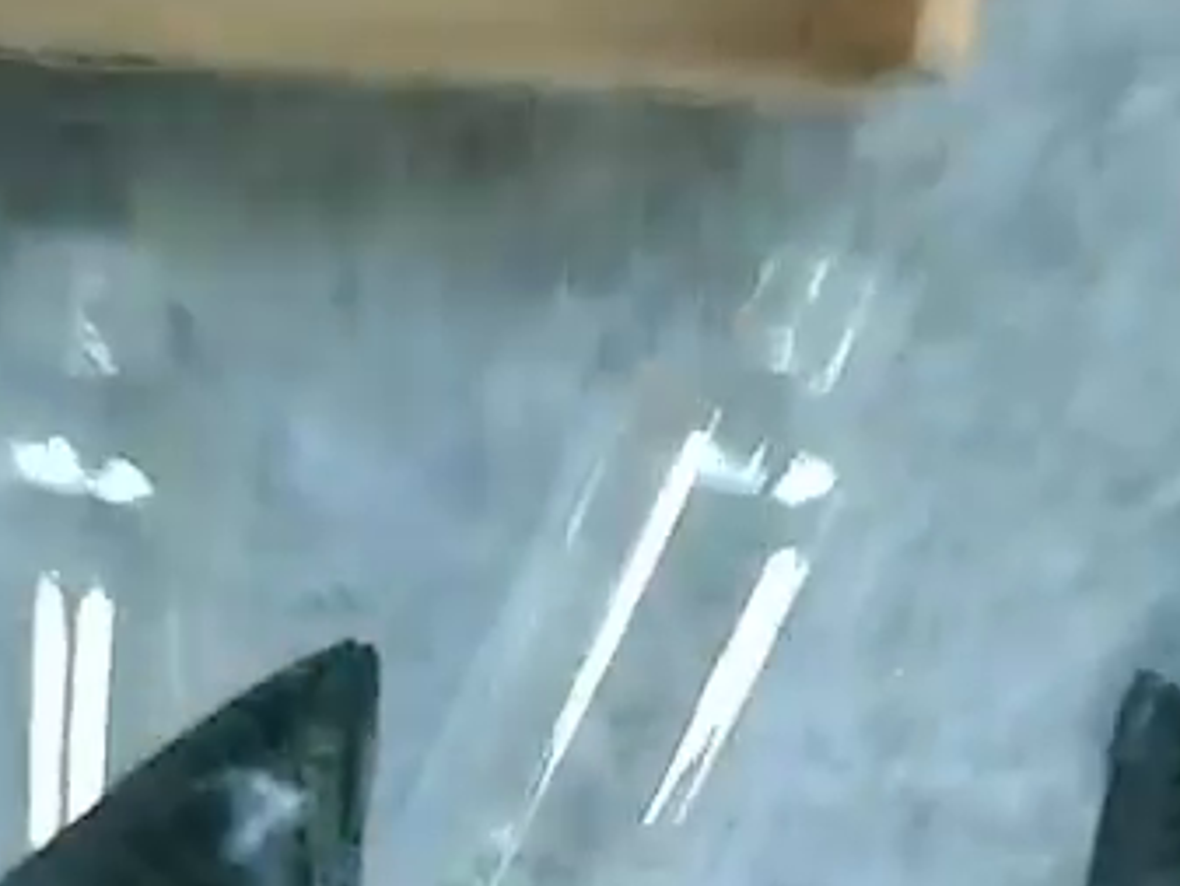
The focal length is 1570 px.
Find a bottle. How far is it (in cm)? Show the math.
Location: (572, 814)
Edge pixels: (509, 609), (739, 727)
Size in pixels = √((739 - 509)² + (727 - 609)²) = 259 px
Real size ≈ 3.7 cm
Depth = focal length · real size / size in pixels = 1570 · 3.7 / 259 = 22.4 cm
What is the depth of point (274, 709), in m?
0.112
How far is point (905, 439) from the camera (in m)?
0.218
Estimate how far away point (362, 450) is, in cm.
22.0
